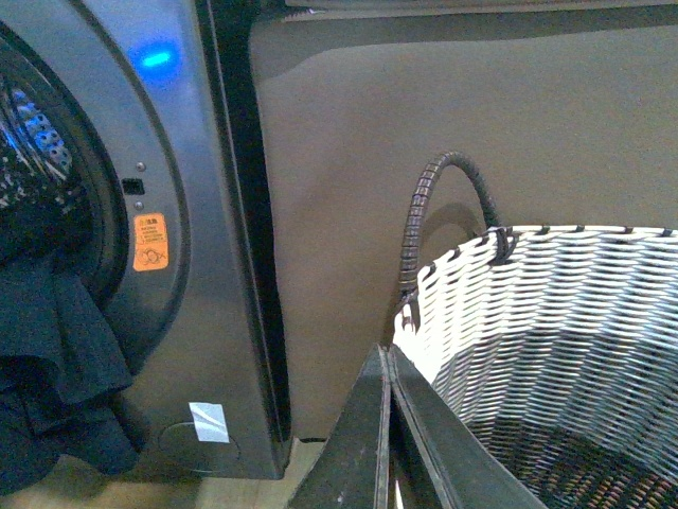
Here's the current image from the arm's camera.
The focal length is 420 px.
<question>Estimate how far the white woven basket @ [551, 330] lies from the spot at pixel [178, 102] in the physical scene. (in mm)
It may not be in the frame, in which case answer "not visible".</question>
<answer>416mm</answer>
<question>Estimate depth: the dark handle @ [417, 211]. (in mm)
It may not be in the frame, in which case answer "not visible".</question>
<answer>273mm</answer>
